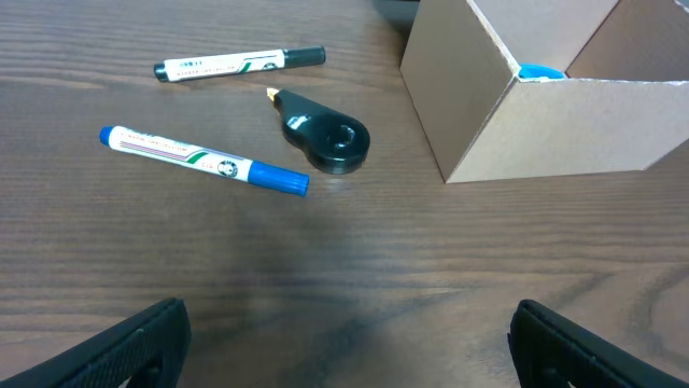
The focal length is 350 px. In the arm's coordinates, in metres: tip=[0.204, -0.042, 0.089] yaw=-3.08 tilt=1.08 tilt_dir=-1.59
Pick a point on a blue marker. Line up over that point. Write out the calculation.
Blue marker: pixel (144, 144)
Spot straight below the gripper: (313, 376)
Error right in the image ~ -0.119 m
Error up in the image ~ 0.129 m
Image right, in the arm's axes = (cos(yaw), sin(yaw)) = (cos(-3.08), sin(-3.08)) = (-0.998, -0.062)
Image up, in the arm's axes = (-sin(yaw), cos(yaw)) = (0.062, -0.998)
Move = error right * image right + error up * image up = -0.119 * (-0.998, -0.062) + 0.129 * (0.062, -0.998) = (0.127, -0.121) m
New position = tip + move = (0.204, -0.042) + (0.127, -0.121) = (0.331, -0.163) m
Distance to move = sqrt(0.127**2 + (-0.121)**2) = 0.175 m
Lined up already (within 0.02 m)? 0.175 >= 0.02, so no
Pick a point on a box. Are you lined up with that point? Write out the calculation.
Box: pixel (512, 127)
Spot straight below the gripper: (313, 376)
Error right in the image ~ 0.106 m
Error up in the image ~ 0.128 m
Image right, in the arm's axes = (cos(yaw), sin(yaw)) = (cos(-3.08), sin(-3.08)) = (-0.998, -0.062)
Image up, in the arm's axes = (-sin(yaw), cos(yaw)) = (0.062, -0.998)
Move = error right * image right + error up * image up = 0.106 * (-0.998, -0.062) + 0.128 * (0.062, -0.998) = (-0.098, -0.134) m
New position = tip + move = (0.204, -0.042) + (-0.098, -0.134) = (0.106, -0.176) m
Distance to move = sqrt((-0.098)**2 + (-0.134)**2) = 0.166 m
Lined up (within 0.02 m)? 0.166 >= 0.02, so no
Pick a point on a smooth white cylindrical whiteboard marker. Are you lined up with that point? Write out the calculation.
Smooth white cylindrical whiteboard marker: pixel (176, 70)
Spot straight below the gripper: (313, 376)
Error right in the image ~ -0.122 m
Error up in the image ~ 0.205 m
Image right, in the arm's axes = (cos(yaw), sin(yaw)) = (cos(-3.08), sin(-3.08)) = (-0.998, -0.062)
Image up, in the arm's axes = (-sin(yaw), cos(yaw)) = (0.062, -0.998)
Move = error right * image right + error up * image up = -0.122 * (-0.998, -0.062) + 0.205 * (0.062, -0.998) = (0.134, -0.197) m
New position = tip + move = (0.204, -0.042) + (0.134, -0.197) = (0.338, -0.239) m
Distance to move = sqrt(0.134**2 + (-0.197)**2) = 0.238 m
Lined up (within 0.02 m)? 0.238 >= 0.02, so no
